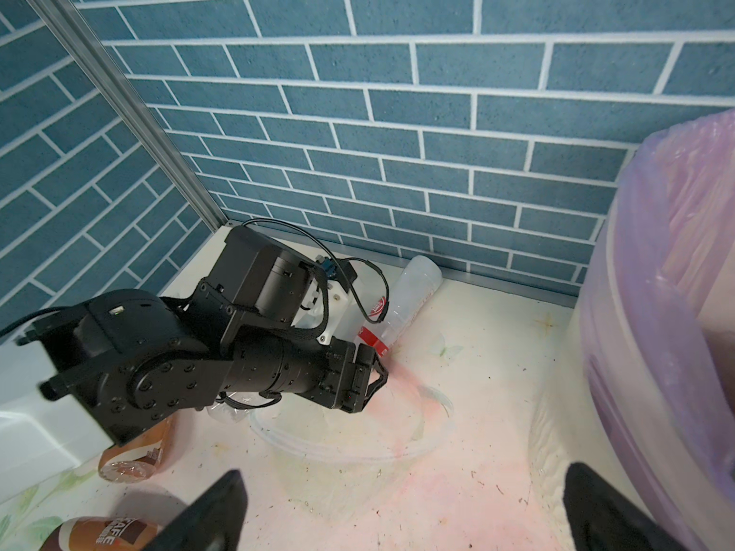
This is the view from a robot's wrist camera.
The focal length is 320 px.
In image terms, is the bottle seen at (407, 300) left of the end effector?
No
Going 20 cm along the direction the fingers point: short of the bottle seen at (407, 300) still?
Yes
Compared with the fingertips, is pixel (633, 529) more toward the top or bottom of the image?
Bottom
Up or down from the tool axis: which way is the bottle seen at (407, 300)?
Down
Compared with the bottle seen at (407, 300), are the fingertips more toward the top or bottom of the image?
Bottom
